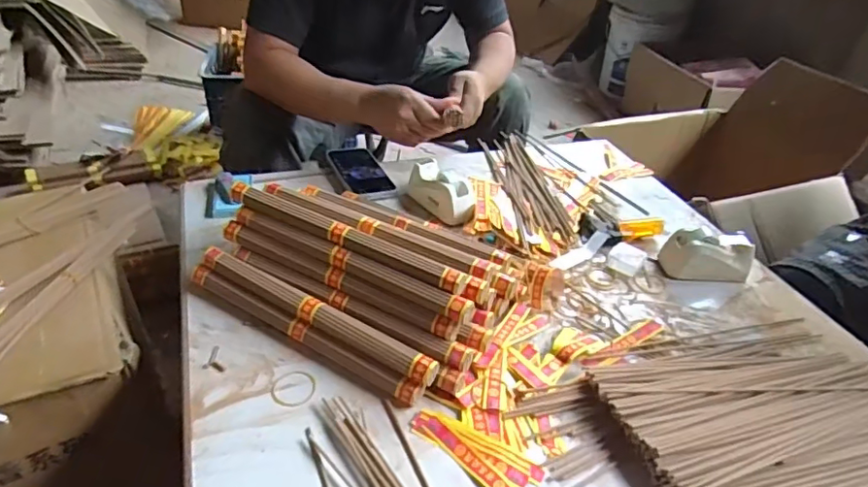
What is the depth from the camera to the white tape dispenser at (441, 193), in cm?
85.8
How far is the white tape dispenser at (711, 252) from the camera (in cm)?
78.5
